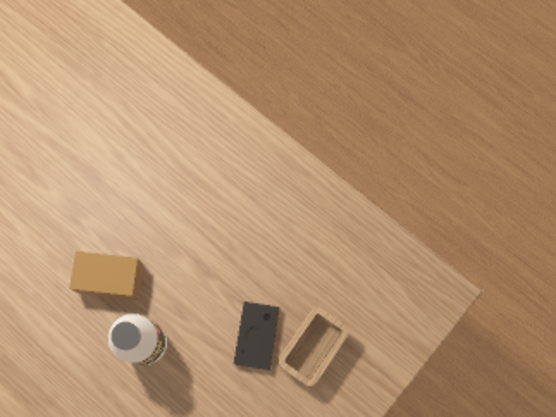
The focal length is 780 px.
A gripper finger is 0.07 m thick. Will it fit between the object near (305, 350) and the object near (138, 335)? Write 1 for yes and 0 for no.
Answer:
1
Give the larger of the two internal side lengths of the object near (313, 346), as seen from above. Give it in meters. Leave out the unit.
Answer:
0.07
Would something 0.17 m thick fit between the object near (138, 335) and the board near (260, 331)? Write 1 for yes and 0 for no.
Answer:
0
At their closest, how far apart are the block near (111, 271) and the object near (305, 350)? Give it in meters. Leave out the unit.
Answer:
0.19
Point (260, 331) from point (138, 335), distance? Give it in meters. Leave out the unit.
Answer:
0.18
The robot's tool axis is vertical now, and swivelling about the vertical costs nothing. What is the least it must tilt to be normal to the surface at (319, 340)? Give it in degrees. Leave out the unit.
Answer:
1
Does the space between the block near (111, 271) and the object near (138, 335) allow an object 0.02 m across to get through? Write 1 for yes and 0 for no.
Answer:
1
